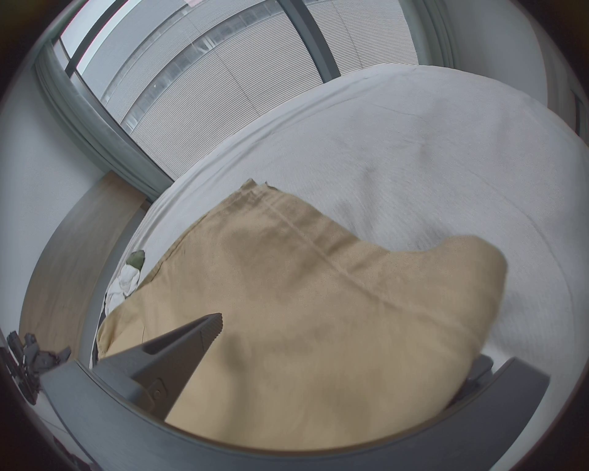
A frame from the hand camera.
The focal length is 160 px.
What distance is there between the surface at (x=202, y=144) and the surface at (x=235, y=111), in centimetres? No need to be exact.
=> 33cm
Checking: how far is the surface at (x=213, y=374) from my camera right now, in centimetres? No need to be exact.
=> 9cm
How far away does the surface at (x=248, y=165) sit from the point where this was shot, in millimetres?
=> 278mm
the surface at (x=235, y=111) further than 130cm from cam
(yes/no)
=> no
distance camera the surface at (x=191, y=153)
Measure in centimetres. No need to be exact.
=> 94cm
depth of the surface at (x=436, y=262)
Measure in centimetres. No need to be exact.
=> 6cm
